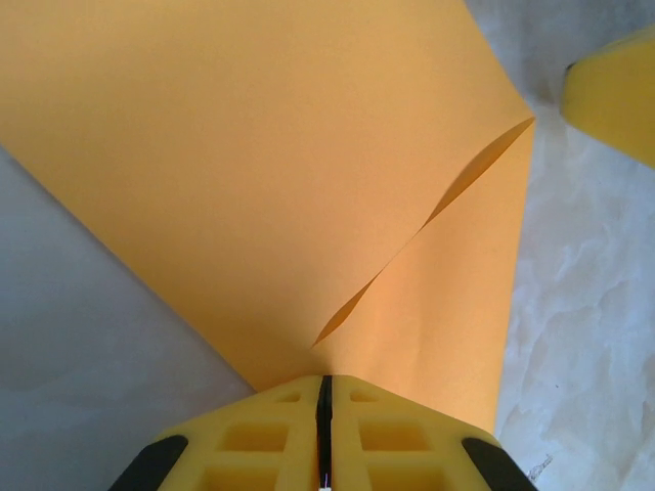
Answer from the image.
The spot at (632, 258) has a depth from the camera of 15.5 cm.
The actual distance between the spot at (230, 275) and the spot at (269, 49) is close to 4.6 cm.
In this photo, of the spot at (572, 242) and the spot at (597, 125), the one closer to the camera is the spot at (597, 125).
Of the spot at (48, 246) and the spot at (575, 224), the shallower in depth is the spot at (48, 246).
The spot at (269, 49) is at a depth of 8.0 cm.
The straight-line distance between the spot at (48, 246) and the spot at (597, 125) is 12.2 cm.
